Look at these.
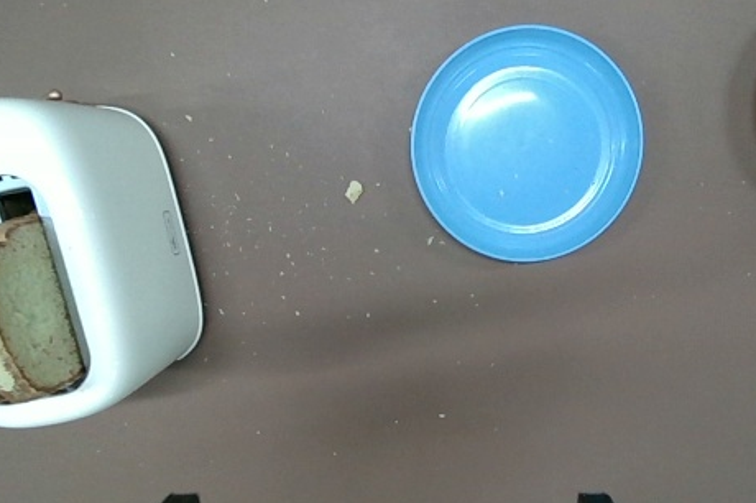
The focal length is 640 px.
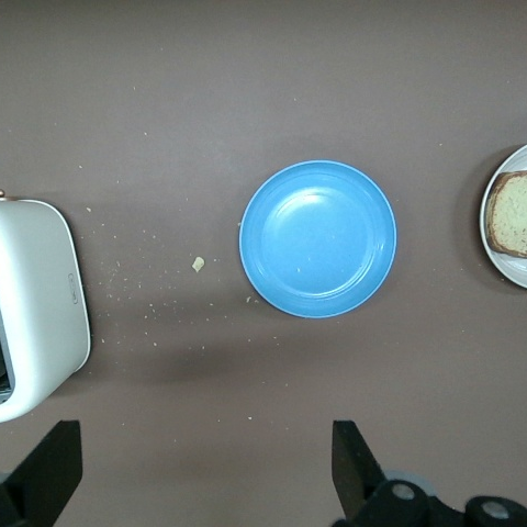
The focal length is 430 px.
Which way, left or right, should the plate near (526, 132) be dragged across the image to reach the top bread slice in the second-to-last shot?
left
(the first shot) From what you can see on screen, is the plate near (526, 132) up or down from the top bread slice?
up
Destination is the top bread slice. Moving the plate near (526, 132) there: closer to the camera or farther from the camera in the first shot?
closer
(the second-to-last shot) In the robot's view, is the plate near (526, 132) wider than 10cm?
yes
